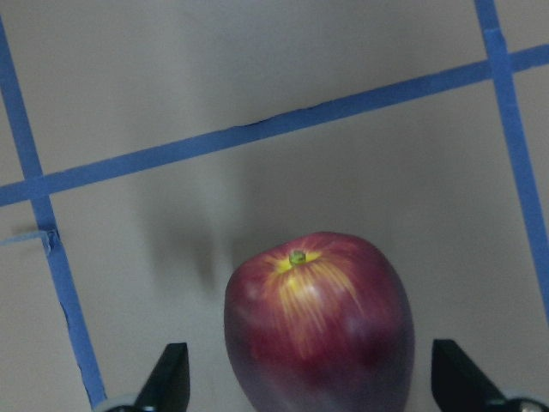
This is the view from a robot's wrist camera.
The distance from the camera to the point at x=140, y=384 is 20.6 centimeters.
The distance between the lens and the point at x=373, y=221 is 20.1 centimeters.
From the look of it, the point at x=59, y=295 is 20.4 centimeters from the camera.
The point at x=352, y=318 lies at a distance from the point at x=59, y=295 of about 14.9 centimeters.
The point at x=21, y=139 has a depth from the camera of 19.9 centimeters.
Measured from the camera, the point at x=68, y=372 is 20.6 centimeters away.
The point at x=352, y=318 lies at roughly 16.0 centimeters from the camera.
